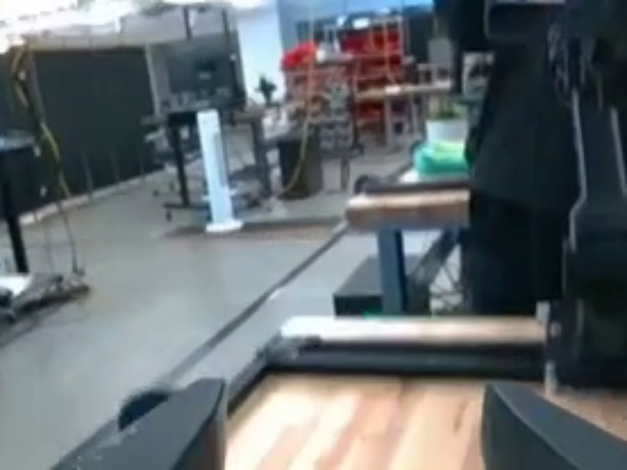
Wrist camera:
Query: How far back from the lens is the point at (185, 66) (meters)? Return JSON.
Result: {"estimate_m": 5.64}
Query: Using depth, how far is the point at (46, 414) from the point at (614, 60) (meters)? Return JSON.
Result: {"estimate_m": 3.01}
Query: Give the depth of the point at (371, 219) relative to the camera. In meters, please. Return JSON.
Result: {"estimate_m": 1.87}
